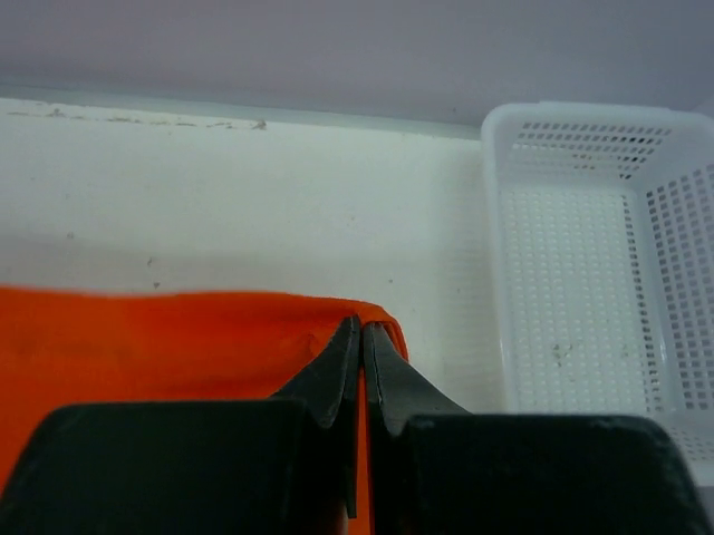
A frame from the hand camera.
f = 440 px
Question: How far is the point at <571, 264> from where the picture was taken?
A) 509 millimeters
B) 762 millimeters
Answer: A)

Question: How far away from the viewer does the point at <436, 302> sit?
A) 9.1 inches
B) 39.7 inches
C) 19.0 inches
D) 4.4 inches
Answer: C)

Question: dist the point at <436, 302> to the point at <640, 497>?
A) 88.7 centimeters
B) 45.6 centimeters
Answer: B)

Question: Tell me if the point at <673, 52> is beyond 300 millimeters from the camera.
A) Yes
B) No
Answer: A)

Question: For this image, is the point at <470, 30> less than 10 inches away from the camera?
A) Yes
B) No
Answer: B)

